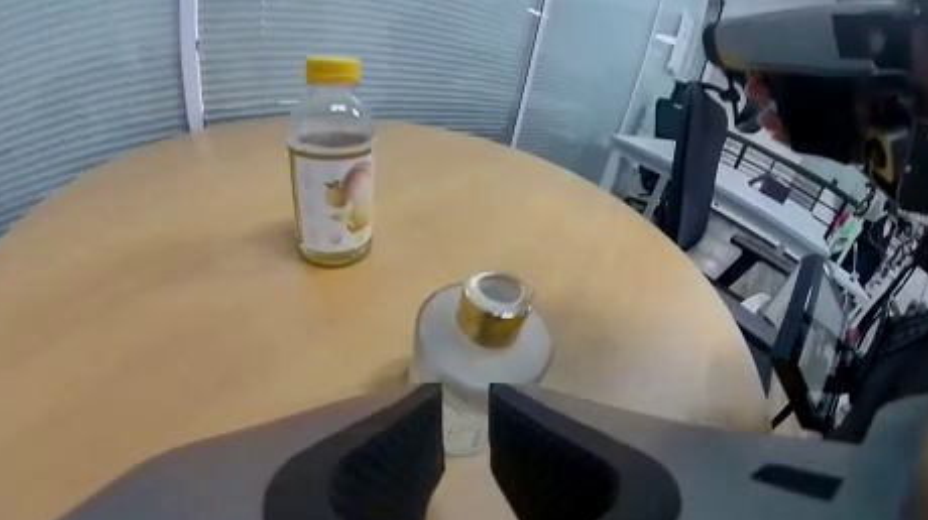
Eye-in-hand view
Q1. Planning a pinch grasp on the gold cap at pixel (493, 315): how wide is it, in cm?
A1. approximately 2.6 cm

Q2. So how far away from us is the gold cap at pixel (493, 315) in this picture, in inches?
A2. approximately 4.5 in

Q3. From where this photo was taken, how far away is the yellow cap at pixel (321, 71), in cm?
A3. approximately 18.5 cm

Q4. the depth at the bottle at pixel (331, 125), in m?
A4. approximately 0.205 m

